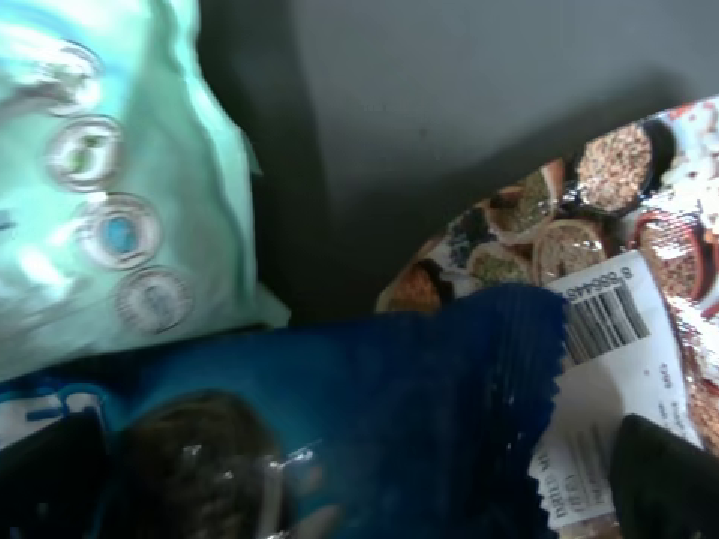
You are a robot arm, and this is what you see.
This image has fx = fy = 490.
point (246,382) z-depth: 3.4 inches
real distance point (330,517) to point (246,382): 1.0 inches
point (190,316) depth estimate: 4.0 inches
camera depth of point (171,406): 3.4 inches
